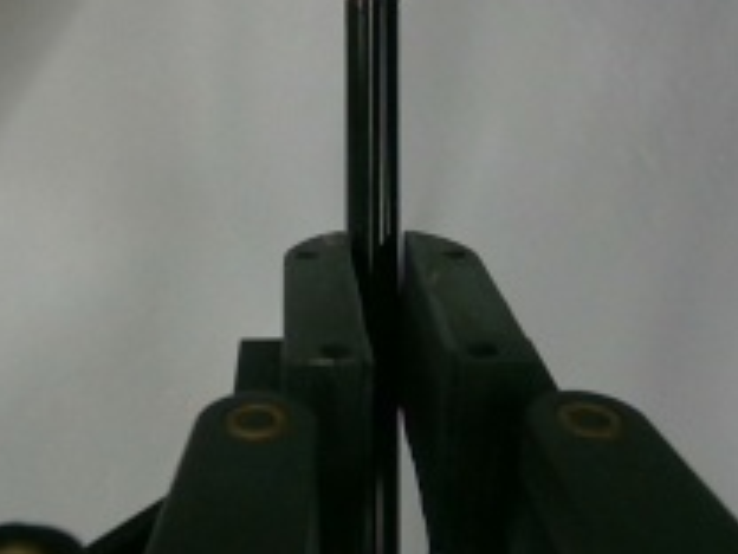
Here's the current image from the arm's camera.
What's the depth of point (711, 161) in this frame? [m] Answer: Roughly 0.183 m from the viewpoint.
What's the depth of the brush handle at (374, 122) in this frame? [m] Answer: Roughly 0.092 m from the viewpoint.
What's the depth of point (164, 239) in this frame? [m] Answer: Roughly 0.158 m from the viewpoint.
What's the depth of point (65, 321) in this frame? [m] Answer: Roughly 0.150 m from the viewpoint.
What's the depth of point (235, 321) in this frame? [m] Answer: Roughly 0.156 m from the viewpoint.
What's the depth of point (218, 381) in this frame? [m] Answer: Roughly 0.152 m from the viewpoint.
